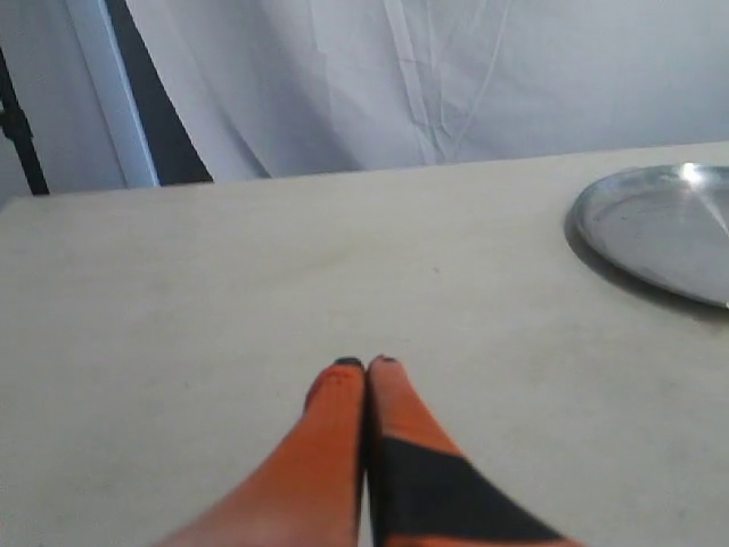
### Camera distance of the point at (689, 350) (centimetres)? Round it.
Around 37 cm.

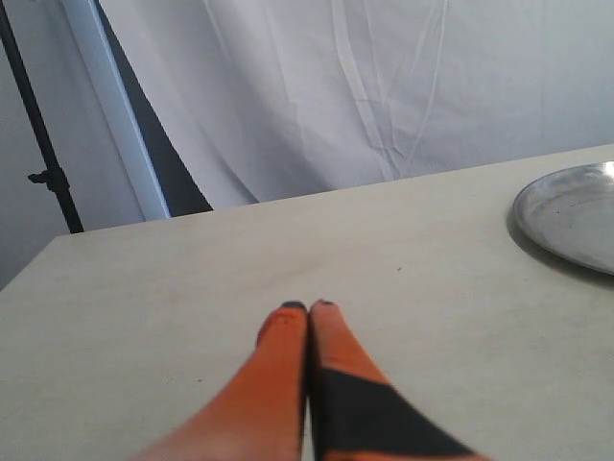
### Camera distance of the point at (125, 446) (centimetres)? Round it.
Around 35 cm.

